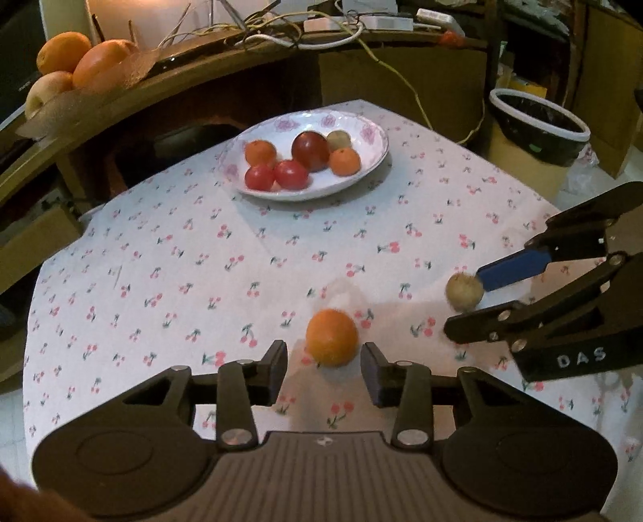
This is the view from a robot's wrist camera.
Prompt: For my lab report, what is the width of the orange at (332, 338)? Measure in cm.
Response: 3.0 centimeters.

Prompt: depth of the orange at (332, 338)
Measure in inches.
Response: 6.2 inches.

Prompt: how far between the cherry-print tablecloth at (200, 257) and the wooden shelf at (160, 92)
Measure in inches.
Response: 9.2 inches.

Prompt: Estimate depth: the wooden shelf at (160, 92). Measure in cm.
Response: 28.0 centimeters.

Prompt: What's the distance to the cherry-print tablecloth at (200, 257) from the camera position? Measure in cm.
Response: 25.3 centimeters.

